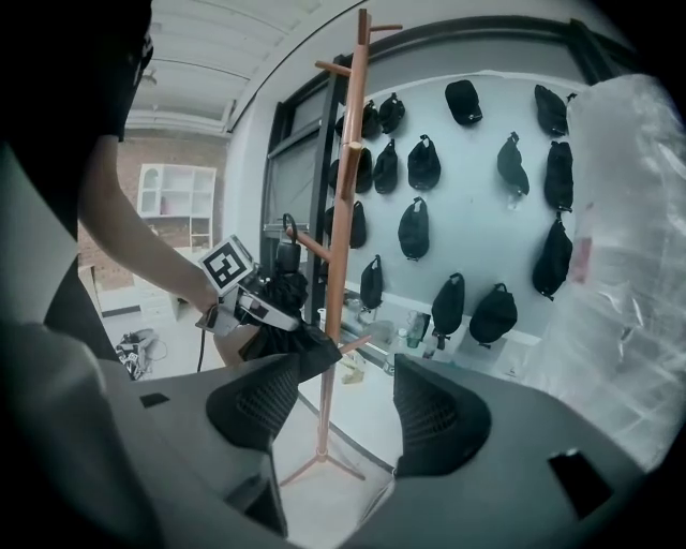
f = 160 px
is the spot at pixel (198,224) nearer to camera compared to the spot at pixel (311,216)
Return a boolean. False
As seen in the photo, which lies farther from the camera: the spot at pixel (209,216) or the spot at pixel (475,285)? The spot at pixel (209,216) is the farther one.
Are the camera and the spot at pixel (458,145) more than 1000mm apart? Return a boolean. False
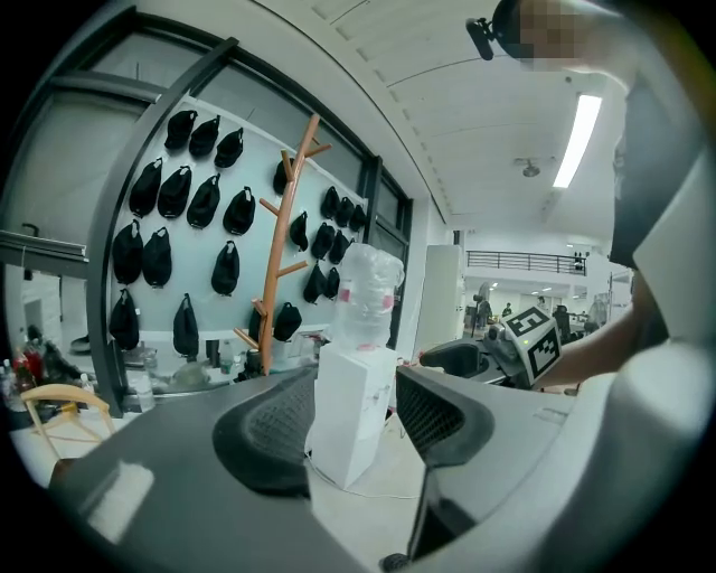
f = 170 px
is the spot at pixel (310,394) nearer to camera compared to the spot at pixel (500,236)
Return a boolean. True
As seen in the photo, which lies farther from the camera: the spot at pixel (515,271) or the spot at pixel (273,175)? The spot at pixel (515,271) is the farther one.
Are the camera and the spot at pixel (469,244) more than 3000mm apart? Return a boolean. True
